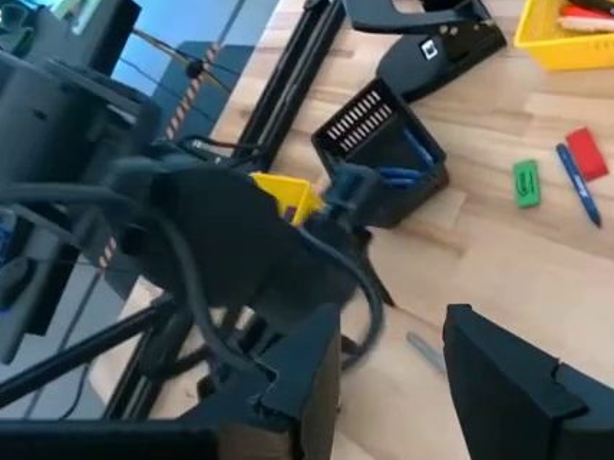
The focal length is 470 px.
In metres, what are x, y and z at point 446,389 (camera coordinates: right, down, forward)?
(0.127, 0.144, 0.405)

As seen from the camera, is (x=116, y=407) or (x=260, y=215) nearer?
(x=260, y=215)

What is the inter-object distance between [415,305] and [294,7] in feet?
1.888

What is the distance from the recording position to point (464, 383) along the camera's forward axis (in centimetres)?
8.8

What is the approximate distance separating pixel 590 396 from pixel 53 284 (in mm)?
1013

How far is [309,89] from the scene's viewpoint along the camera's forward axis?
690 millimetres

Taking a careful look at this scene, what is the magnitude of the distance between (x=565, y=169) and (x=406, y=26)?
0.696ft

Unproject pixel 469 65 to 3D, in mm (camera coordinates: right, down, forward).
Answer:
(183, -185, 509)

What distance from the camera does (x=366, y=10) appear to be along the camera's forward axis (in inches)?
19.08

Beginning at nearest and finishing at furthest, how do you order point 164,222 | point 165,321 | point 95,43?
point 164,222 < point 165,321 < point 95,43

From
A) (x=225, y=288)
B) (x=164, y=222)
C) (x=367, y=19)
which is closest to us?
(x=164, y=222)

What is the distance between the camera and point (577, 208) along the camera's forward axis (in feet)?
1.260

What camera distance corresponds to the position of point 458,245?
44.7cm

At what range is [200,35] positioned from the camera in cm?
292.5

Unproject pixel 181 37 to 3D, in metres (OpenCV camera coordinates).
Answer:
(-0.789, -1.228, 3.089)

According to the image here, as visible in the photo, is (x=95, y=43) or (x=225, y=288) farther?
(x=95, y=43)

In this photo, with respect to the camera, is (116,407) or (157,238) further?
(116,407)

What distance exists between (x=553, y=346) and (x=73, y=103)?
37.2 centimetres

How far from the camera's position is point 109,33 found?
0.965 metres

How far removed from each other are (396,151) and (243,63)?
83.78 inches

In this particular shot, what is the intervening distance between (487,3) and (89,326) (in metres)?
2.633

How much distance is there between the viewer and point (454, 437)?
38.5 cm

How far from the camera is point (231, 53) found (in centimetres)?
260.4
